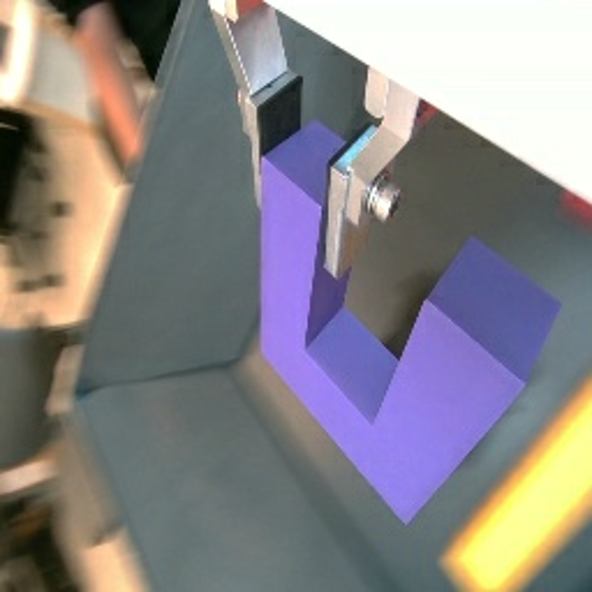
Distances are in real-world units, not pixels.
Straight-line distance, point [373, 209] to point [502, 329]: 0.046 meters.
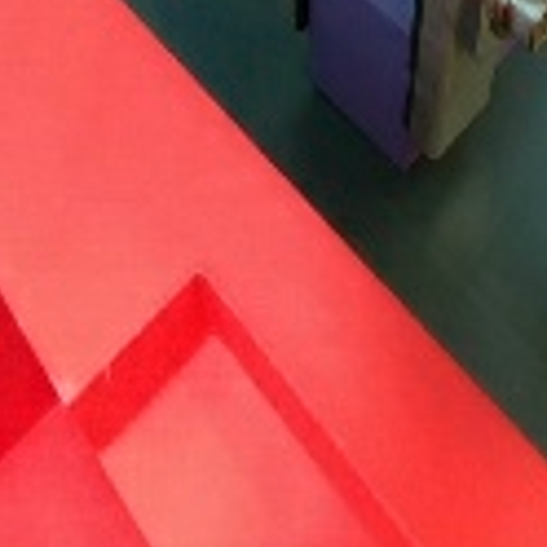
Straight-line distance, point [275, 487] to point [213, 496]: 0.007 meters.
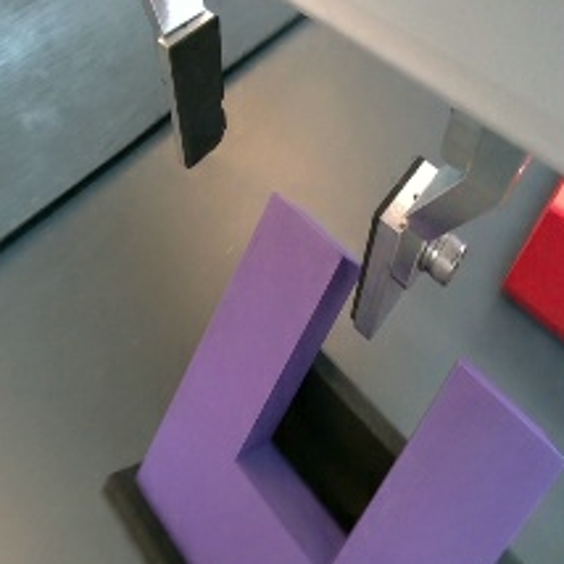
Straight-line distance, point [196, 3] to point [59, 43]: 0.148 meters.
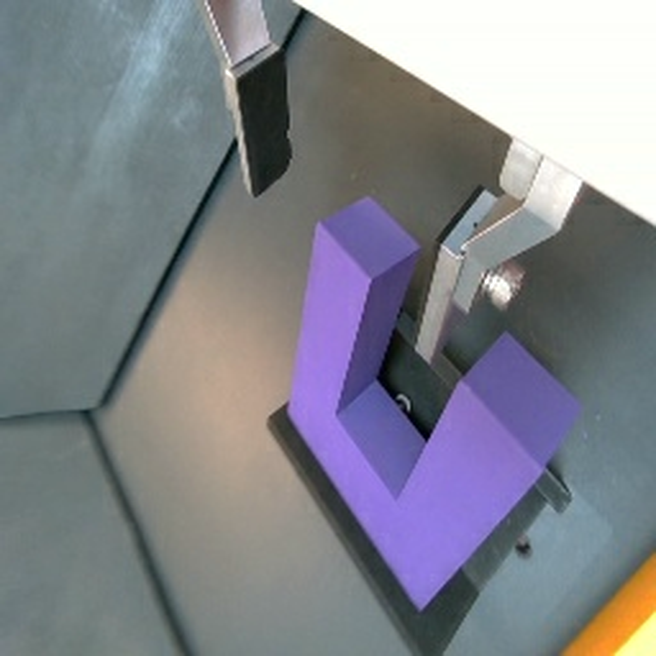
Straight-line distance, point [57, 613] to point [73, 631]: 0.015 meters.
